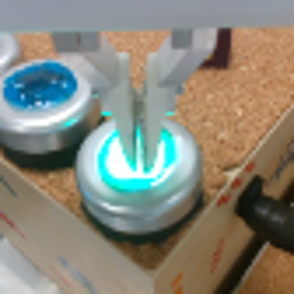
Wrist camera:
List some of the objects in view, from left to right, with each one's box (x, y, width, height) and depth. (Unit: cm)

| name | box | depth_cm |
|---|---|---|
| silver button light | [0, 60, 98, 94] | 21.2 |
| silver button light | [77, 119, 126, 115] | 17.5 |
| dark maroon object | [203, 28, 28, 38] | 27.3 |
| black handle | [238, 175, 56, 77] | 26.2 |

